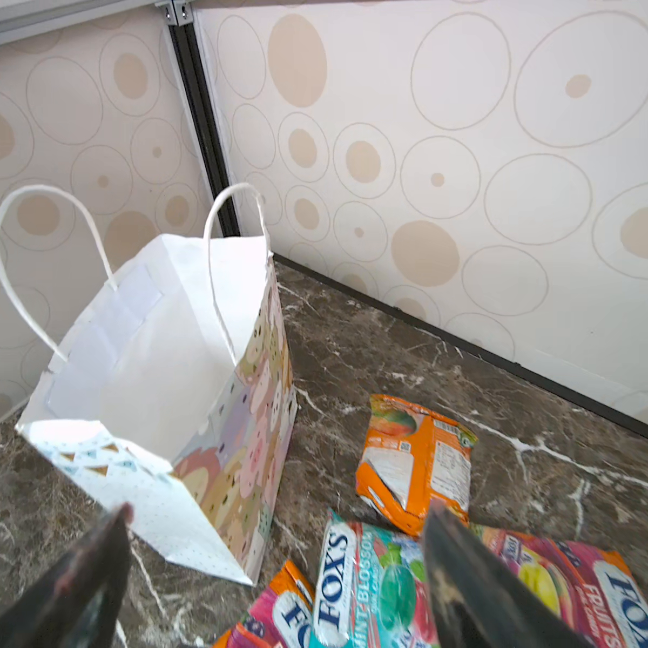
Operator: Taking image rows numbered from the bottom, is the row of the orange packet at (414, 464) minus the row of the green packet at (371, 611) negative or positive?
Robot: positive
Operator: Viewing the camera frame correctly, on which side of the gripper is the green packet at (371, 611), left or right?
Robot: right
